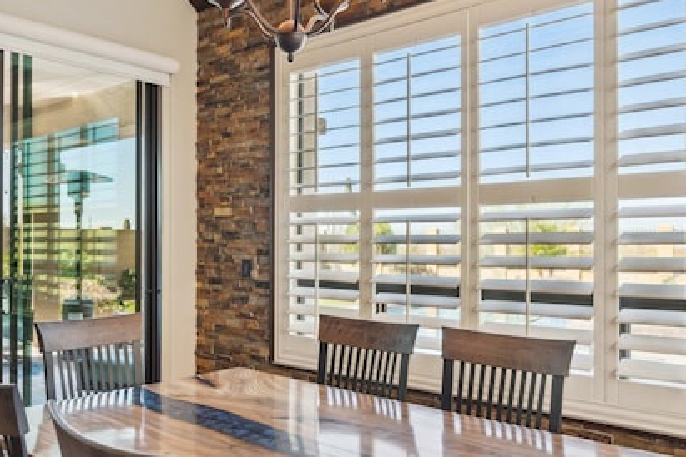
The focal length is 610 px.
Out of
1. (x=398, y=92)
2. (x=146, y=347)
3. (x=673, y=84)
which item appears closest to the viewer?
(x=673, y=84)

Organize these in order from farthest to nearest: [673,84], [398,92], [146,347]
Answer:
[146,347] → [398,92] → [673,84]

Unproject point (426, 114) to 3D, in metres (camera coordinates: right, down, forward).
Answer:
(0.39, -0.55, 3.03)

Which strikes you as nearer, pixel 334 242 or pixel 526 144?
pixel 526 144

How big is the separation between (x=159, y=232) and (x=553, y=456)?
2.92 meters

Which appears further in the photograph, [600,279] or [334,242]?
[334,242]

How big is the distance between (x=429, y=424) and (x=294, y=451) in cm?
48

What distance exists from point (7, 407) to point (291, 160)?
2.56 m

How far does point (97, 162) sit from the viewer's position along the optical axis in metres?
3.67

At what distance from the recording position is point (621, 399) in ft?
8.11

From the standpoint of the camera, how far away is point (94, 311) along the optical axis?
361 centimetres

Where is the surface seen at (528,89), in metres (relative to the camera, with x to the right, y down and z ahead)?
(0.78, -0.59, 2.72)

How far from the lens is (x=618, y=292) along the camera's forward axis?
248 cm

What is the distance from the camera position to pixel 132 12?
12.3 ft

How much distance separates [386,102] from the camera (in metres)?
3.18

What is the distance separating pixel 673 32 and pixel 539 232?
2.85 feet

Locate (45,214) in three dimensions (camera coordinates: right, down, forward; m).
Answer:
(-1.69, -0.08, 3.36)

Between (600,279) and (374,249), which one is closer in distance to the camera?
(600,279)

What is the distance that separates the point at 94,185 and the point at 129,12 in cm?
109

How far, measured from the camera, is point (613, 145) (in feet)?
8.29

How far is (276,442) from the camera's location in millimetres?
1655

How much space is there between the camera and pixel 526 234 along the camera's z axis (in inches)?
107

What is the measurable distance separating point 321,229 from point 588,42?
5.17 feet
